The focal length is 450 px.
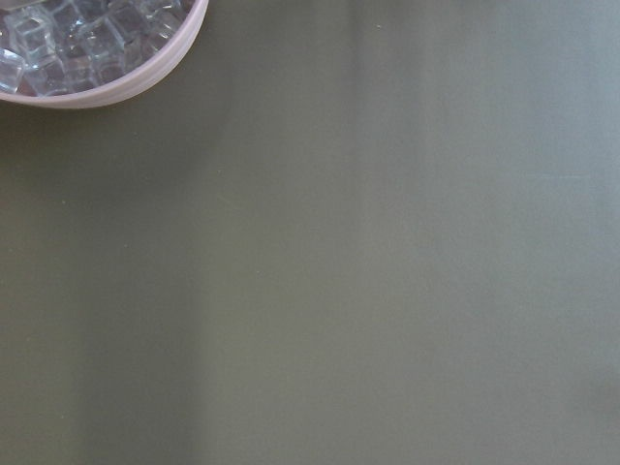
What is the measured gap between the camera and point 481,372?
36.5 centimetres

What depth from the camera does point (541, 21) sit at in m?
0.378

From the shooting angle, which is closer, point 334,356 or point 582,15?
point 334,356

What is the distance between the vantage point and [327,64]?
36.3cm

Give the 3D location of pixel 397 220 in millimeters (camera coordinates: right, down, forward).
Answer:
(70, -9, 364)

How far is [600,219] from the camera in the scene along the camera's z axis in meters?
0.377

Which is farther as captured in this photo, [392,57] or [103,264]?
[392,57]

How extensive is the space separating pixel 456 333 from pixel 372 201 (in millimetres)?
127

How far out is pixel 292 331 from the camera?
35.4 centimetres

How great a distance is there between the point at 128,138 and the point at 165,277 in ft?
0.369

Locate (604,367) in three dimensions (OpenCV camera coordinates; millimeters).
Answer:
(245, 114, 373)

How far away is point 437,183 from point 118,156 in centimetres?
25.4

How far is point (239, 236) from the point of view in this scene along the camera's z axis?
35.4cm

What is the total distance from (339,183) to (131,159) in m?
0.164

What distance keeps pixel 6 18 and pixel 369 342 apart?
34.2 cm

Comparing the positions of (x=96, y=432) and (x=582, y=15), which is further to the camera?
(x=582, y=15)

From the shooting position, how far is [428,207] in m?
0.366

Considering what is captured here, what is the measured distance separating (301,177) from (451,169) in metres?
0.124

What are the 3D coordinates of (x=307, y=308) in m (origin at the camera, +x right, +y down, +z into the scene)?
(-0.003, 0.062, 0.356)

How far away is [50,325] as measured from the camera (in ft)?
1.117

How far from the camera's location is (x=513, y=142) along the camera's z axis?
37.3cm
